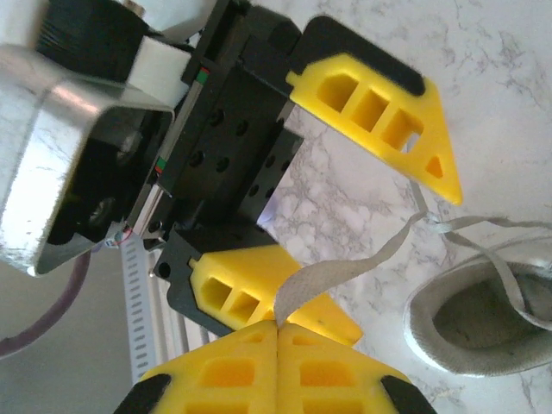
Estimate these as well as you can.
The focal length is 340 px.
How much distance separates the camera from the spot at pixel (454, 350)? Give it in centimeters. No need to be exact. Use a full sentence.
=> The spot at pixel (454, 350) appears at a camera distance of 20 cm.
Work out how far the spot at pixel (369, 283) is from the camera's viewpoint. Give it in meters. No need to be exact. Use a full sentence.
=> The camera is separated from the spot at pixel (369, 283) by 0.33 m.
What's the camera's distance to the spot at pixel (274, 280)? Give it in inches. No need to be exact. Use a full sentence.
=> The spot at pixel (274, 280) is at a depth of 5 in.
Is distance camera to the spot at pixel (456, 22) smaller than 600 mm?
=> Yes.
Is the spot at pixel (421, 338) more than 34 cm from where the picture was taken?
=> No.
